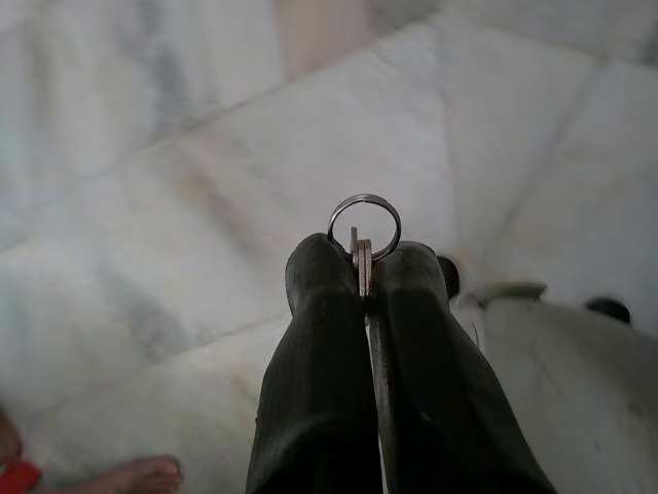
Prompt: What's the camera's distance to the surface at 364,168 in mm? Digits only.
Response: 646

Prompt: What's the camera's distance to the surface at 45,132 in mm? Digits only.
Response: 823

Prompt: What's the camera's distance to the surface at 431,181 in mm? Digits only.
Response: 632

